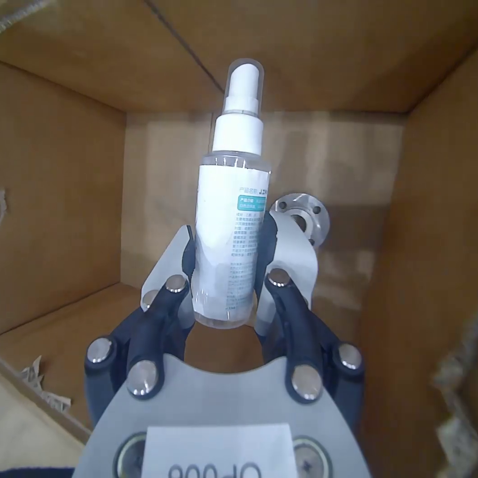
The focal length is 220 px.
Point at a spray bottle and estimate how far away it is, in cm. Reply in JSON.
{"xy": [235, 176], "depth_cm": 9.8}
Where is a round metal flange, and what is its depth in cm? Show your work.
Pixel: (309, 213)
Edge pixels: (285, 195), (327, 233)
Size in the image = √((327 - 285)² + (233 - 195)²) = 57 px
True size ≈ 5.1 cm
Distance = focal length × true size / size in the image = 220 × 5.1 / 57 = 19.7 cm
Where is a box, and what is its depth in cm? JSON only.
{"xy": [84, 112], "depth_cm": 20.9}
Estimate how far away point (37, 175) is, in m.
0.18
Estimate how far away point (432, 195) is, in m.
0.11
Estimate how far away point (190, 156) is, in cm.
23.7
